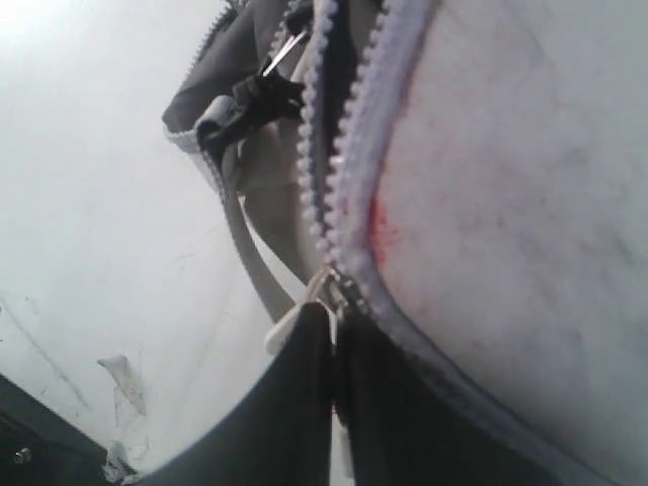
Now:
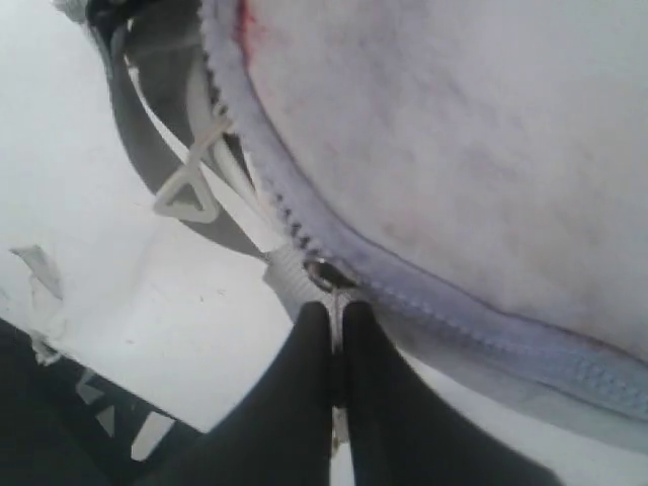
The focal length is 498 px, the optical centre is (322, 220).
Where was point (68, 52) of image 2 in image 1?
[163, 163]
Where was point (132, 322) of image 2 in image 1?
hidden
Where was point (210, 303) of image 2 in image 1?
hidden
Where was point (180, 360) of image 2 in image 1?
out of view
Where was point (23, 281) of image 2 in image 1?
[107, 394]
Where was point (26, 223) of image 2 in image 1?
[114, 332]
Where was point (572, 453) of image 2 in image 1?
out of view
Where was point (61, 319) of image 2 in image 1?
[142, 436]
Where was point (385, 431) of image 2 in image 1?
on the gripper
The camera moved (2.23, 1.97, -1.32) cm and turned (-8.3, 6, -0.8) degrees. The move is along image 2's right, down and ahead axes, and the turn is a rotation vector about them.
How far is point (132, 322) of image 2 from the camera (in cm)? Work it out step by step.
In image 1: hidden, so can't triangulate
Depth ≈ 28.3 cm
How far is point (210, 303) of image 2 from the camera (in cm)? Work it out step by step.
In image 1: hidden, so can't triangulate
Depth ≈ 27.3 cm
